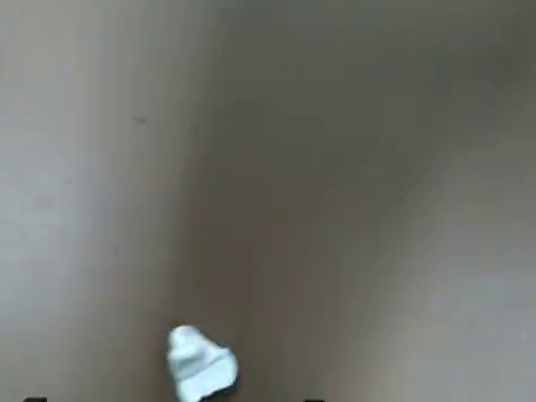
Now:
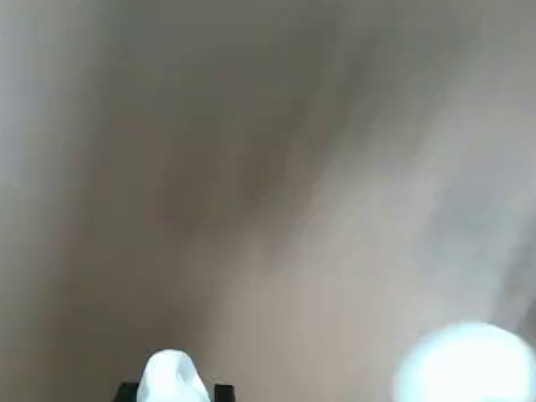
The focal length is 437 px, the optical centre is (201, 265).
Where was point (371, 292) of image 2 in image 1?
[492, 398]
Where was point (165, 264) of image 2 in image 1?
[271, 388]
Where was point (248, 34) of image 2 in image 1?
[338, 168]
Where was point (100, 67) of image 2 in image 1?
[200, 215]
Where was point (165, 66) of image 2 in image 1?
[260, 206]
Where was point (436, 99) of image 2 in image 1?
out of view
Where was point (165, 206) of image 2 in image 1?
[268, 332]
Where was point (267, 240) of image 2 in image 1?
[374, 356]
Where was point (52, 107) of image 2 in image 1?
[157, 254]
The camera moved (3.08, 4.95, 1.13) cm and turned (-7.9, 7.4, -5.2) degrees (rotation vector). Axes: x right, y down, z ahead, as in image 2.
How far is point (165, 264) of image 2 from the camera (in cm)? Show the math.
Match in image 1: (271, 388)
Lens distortion: small
With the camera's turn undone = (271, 388) rotated by (7.9, -7.4, 5.2) degrees = (205, 327)
Shift in y = 327 - 264 = 63 px
Pixels from centre = 327 - 265 = 62 px
Depth = (focal length * move down - pixels from centre * move ahead) / shift = (437 * 4.95 - 62 * 1.13) / 63 = (2163.15 - 70.06) / 63 = 2093.09 / 63 = 33.2 cm
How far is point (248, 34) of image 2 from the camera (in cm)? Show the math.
Match in image 1: (338, 168)
Lens distortion: small
With the camera's turn undone = (338, 168) rotated by (7.9, -7.4, 5.2) degrees = (293, 117)
Shift in y = 117 - 34 = 83 px
Pixels from centre = 117 - 265 = -148 px
Depth = (focal length * move down - pixels from centre * move ahead) / shift = (437 * 4.95 - (-148) * 1.13) / 83 = (2163.15 - (-167.24)) / 83 = 2330.39 / 83 = 28.1 cm
